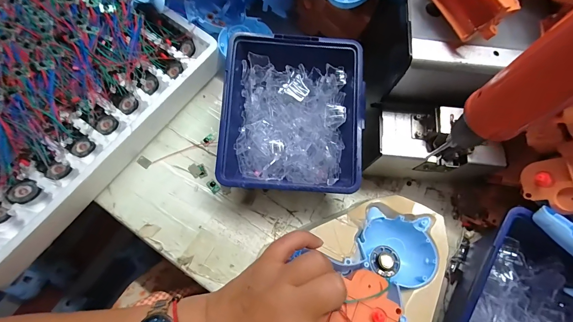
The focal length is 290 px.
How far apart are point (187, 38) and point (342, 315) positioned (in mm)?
348

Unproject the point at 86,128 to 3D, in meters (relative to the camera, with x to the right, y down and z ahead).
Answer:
(-0.216, -0.035, 0.309)

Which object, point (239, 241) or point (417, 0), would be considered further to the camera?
point (239, 241)

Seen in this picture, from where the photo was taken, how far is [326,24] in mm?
374

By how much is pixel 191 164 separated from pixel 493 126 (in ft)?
0.945

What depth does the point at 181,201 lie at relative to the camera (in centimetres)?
32.2

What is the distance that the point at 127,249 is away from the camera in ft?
2.968

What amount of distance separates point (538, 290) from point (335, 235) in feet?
0.665

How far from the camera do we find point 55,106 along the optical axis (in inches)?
12.00

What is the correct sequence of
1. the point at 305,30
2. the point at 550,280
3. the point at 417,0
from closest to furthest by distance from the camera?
the point at 417,0
the point at 550,280
the point at 305,30

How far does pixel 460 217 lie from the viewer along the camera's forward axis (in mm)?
334

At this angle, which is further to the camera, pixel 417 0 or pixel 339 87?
pixel 339 87

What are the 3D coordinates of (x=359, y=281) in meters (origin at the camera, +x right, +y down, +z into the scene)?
(0.063, 0.104, 0.246)

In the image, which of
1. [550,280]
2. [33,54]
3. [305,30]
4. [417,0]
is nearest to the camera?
[417,0]

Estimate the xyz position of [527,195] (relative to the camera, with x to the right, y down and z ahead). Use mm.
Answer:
(219, 31, 259)

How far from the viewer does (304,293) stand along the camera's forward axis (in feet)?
0.646

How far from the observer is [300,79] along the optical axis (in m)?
0.328

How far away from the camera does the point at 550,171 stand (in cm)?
24.7

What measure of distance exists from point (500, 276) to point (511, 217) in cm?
6.0

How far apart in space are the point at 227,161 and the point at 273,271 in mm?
122

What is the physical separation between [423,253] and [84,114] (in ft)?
1.255

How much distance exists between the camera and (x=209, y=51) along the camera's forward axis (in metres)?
0.340
